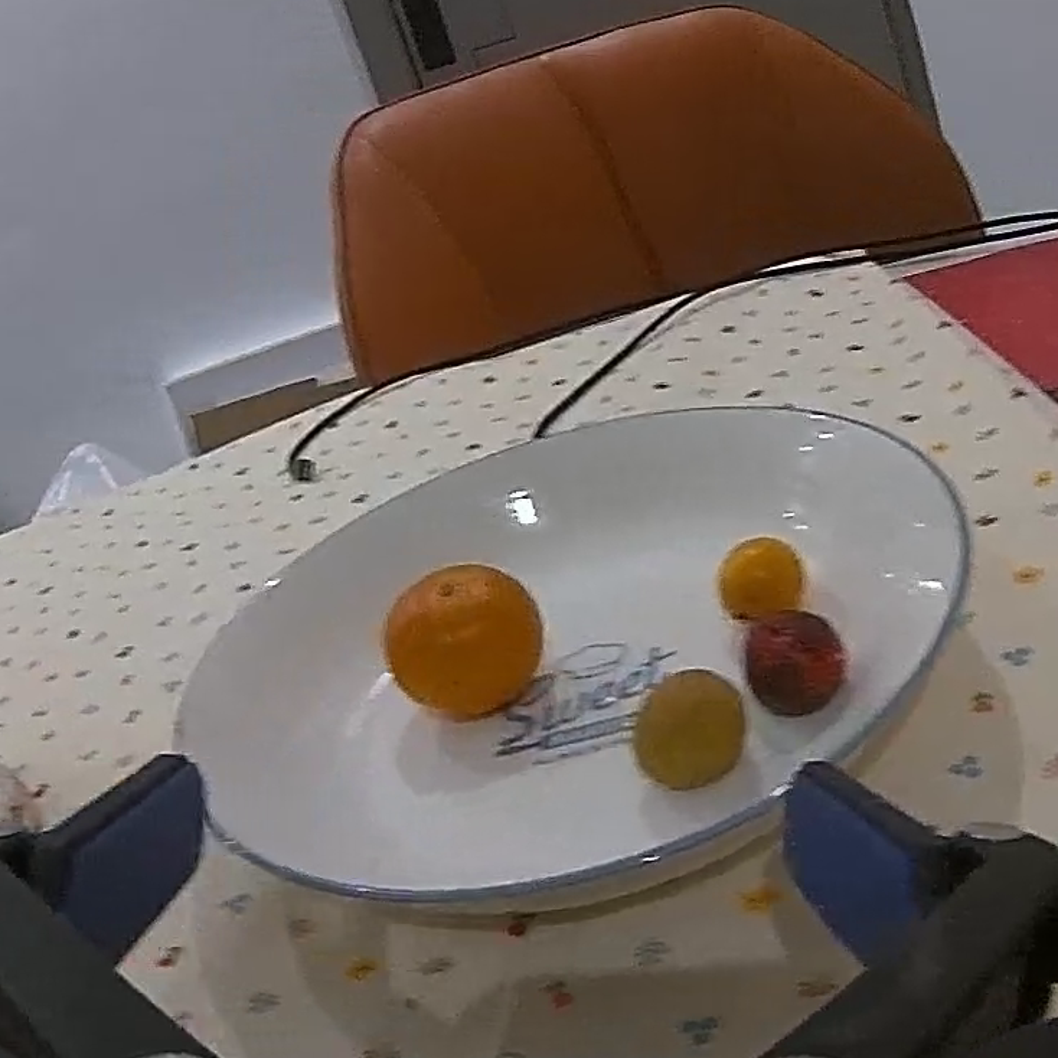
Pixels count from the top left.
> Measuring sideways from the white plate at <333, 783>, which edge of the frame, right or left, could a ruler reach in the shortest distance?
Left.
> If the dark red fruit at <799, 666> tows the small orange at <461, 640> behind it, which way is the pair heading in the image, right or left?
Right.
